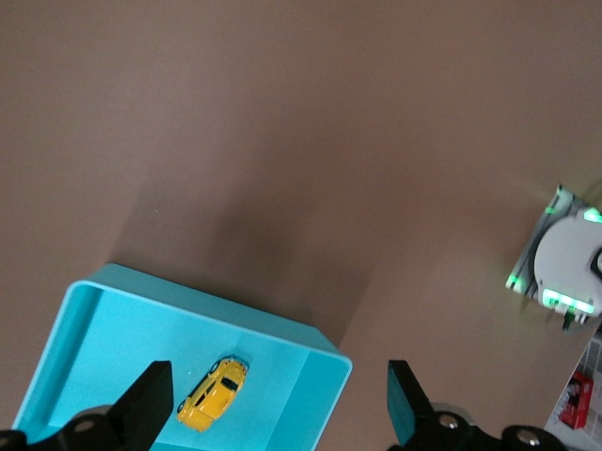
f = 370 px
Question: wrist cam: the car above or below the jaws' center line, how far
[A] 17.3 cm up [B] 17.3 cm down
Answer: B

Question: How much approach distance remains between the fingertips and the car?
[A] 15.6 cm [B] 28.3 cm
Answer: B

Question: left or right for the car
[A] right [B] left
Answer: B

